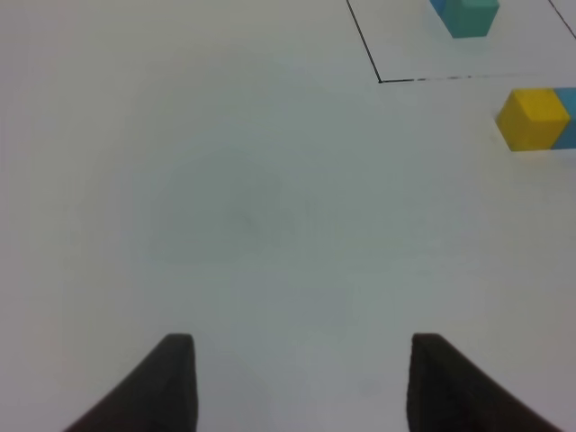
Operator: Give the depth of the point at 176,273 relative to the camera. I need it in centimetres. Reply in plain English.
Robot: The depth of the point at 176,273 is 35.0 centimetres.
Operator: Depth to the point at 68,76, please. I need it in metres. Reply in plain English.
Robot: The point at 68,76 is at a depth of 0.460 metres.
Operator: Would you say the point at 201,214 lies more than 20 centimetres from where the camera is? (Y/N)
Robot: Y
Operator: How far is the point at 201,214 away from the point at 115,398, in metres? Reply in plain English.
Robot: Between the point at 201,214 and the point at 115,398, the distance is 0.297 metres.
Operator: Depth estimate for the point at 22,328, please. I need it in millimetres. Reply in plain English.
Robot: The distance from the camera to the point at 22,328 is 323 millimetres.
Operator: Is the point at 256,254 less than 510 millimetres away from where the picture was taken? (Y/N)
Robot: Y
